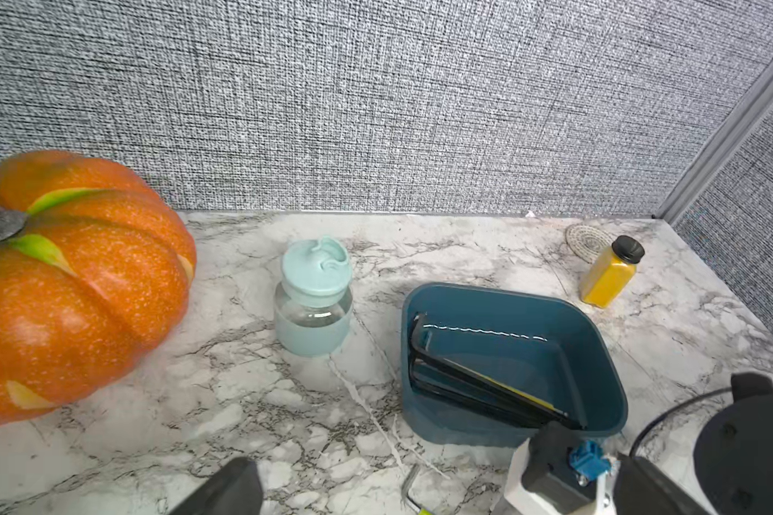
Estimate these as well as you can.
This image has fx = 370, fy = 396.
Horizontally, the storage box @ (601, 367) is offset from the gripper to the right.
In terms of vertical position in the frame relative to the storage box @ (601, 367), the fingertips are further down.
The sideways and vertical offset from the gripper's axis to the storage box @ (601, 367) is 199 mm right and 209 mm down.
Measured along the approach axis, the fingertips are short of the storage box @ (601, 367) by 271 mm.
